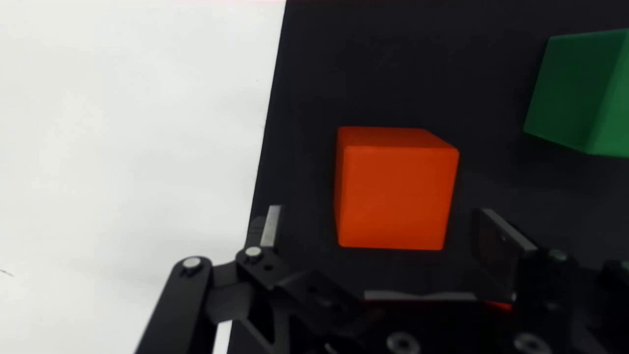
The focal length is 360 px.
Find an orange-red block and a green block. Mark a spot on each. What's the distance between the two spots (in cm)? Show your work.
Orange-red block: at (395, 196), depth ≈ 16.1 cm
Green block: at (585, 93), depth ≈ 15.8 cm
Difference in the image plane ≈ 9.4 cm
Depth difference = 16.1 - 15.8 = 0.3 cm
Distance = √(difference in the image plane² + depth difference²) = √(9.4² + 0.3²) = 9.4 cm
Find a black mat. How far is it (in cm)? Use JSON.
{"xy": [393, 64], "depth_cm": 19.9}
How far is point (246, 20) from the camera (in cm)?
19.6
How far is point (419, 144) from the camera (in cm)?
16.1
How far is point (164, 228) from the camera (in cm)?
24.1
